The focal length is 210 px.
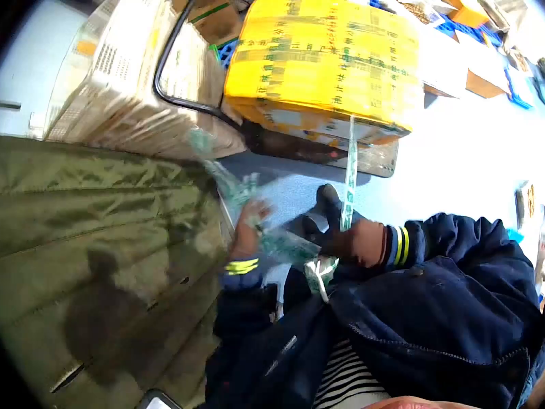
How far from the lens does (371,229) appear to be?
1.012 feet

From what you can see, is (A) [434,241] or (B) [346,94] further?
(B) [346,94]

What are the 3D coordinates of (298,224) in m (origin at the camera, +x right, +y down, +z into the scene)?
(0.164, 0.127, 1.317)

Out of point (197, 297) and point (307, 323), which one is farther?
point (197, 297)

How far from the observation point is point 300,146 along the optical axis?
116.8cm

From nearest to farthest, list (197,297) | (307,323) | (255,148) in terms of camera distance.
(307,323), (197,297), (255,148)

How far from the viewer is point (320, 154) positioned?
1.181 meters

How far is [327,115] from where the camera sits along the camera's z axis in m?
0.526

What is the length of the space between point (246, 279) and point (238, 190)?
0.628 ft

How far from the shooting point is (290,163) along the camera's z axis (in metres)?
1.289

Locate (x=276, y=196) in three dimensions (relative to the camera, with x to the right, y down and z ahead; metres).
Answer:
(0.025, -0.051, 1.348)

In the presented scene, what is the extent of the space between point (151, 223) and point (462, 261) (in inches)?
37.75

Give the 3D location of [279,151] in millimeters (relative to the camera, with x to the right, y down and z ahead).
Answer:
(40, -316, 1226)

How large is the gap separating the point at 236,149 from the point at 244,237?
29.92 inches

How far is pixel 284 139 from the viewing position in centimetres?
117.1

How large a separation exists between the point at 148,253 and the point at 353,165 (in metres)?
0.737

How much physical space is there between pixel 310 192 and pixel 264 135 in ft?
1.473

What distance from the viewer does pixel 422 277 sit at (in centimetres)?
18.8

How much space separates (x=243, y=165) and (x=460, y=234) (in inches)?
47.12

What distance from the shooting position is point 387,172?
1.067m

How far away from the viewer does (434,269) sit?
0.187 meters

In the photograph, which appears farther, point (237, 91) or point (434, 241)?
point (237, 91)

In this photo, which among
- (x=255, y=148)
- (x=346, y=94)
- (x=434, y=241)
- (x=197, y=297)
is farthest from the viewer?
(x=255, y=148)
